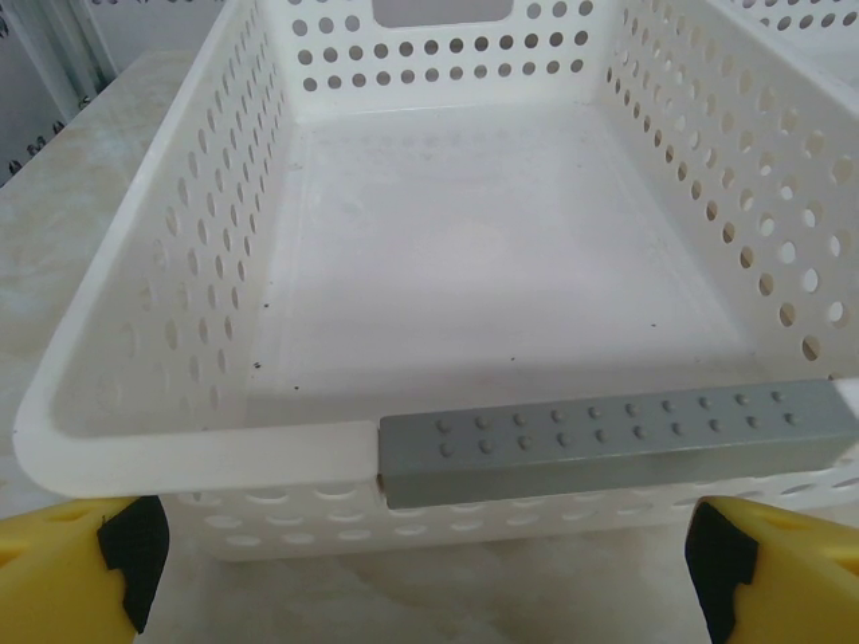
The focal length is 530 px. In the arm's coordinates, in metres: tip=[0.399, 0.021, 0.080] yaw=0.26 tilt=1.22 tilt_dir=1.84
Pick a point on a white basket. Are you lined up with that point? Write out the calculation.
White basket: pixel (610, 207)
Where the gripper would land, going straight down: (425, 519)
Error right in the picture: about 0.088 m
Error up in the picture: about 0.178 m
Picture right, in the arm's axes = (cos(yaw), sin(yaw)) = (cos(0.26), sin(0.26)) = (0.966, 0.257)
Picture up, in the arm's axes = (-sin(yaw), cos(yaw)) = (-0.257, 0.966)
Move = error right * picture right + error up * picture up = 0.088 * (0.966, 0.257) + 0.178 * (-0.257, 0.966) = (0.039, 0.195) m
New position = tip + move = (0.399, 0.021) + (0.039, 0.195) = (0.438, 0.216) m
Length of the move = sqrt(0.039^2 + 0.195^2) = 0.199 m
Lined up (within 0.02 m)? 0.199 >= 0.02, so no
